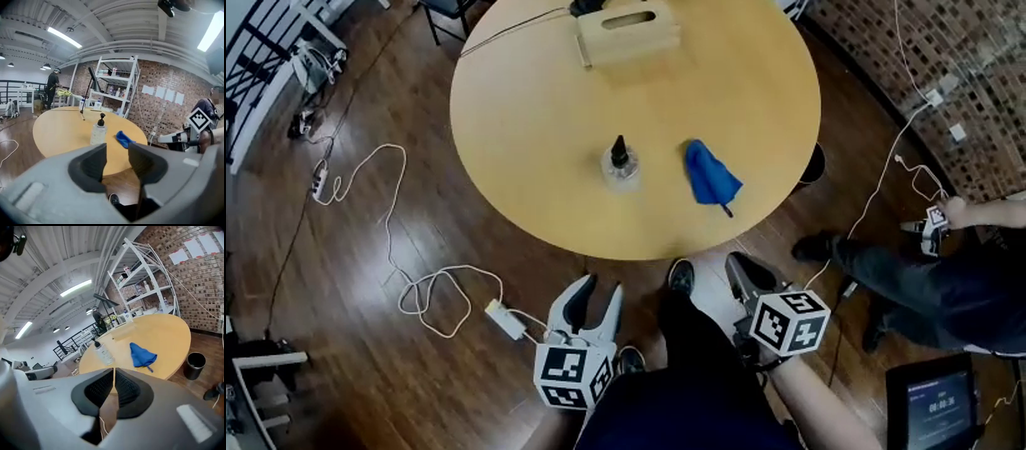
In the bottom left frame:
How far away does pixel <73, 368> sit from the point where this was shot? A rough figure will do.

~2.1 meters

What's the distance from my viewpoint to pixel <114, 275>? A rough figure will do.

~1.8 meters

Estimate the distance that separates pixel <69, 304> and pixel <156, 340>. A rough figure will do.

~4.4 meters

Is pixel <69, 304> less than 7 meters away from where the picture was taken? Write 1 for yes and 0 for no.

1

